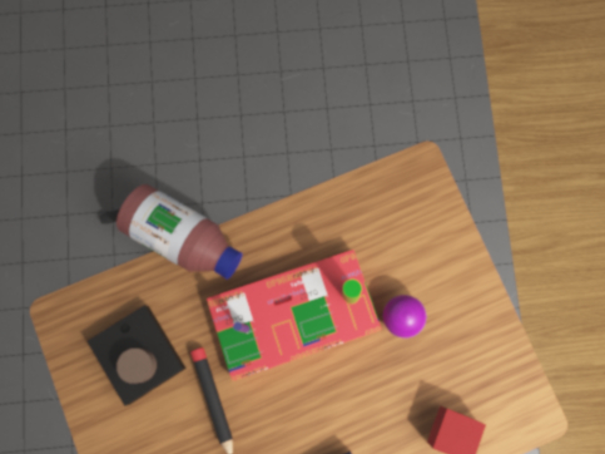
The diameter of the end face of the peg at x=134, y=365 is 33mm.
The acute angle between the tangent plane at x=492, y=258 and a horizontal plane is 4°.
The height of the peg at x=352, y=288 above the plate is 59mm.
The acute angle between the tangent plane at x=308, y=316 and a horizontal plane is 0°.
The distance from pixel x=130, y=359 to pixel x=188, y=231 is 134mm.
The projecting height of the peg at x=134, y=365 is 16mm.
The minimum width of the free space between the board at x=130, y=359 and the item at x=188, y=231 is 52mm.
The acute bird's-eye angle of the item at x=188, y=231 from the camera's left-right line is 31°.
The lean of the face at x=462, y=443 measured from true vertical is 90°.
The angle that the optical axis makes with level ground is 77°.
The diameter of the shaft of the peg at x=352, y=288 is 17mm.
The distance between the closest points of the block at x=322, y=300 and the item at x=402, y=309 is 5mm.
